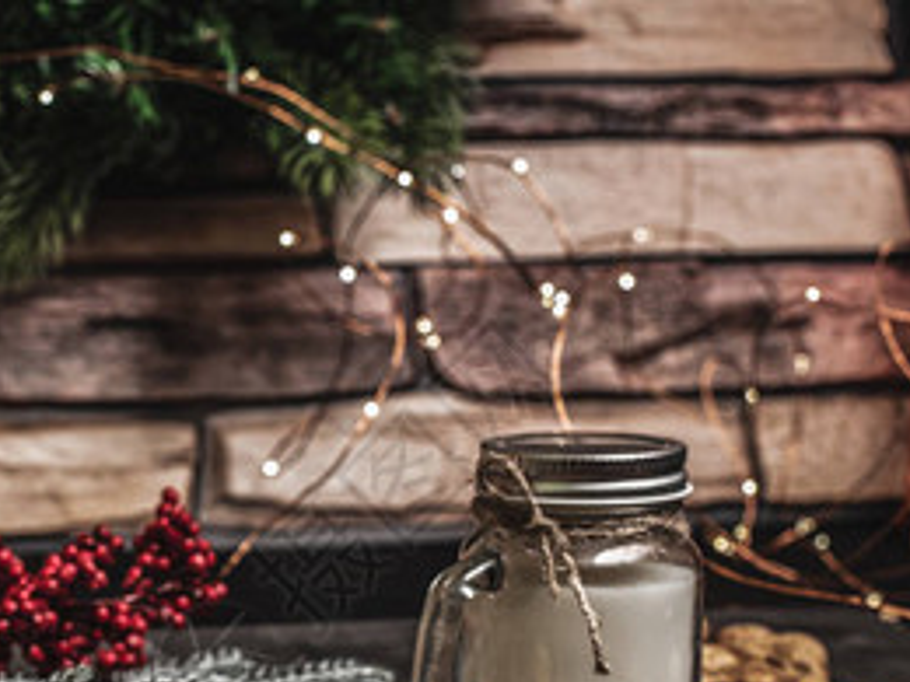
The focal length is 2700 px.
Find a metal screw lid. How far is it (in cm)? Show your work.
Pixel: (593, 470)
Edge pixels: (481, 463), (691, 484)
Size in pixels = √((691 − 481)² + (484 − 463)²) = 211 px
Actual size ≈ 7.0 cm
Depth = focal length × actual size / size in pixels = 2700 × 7.0 / 211 = 89.6 cm
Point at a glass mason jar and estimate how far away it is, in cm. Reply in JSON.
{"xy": [568, 631], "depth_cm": 89.3}
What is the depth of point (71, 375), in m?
1.318
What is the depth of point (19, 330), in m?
1.308
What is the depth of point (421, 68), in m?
1.251
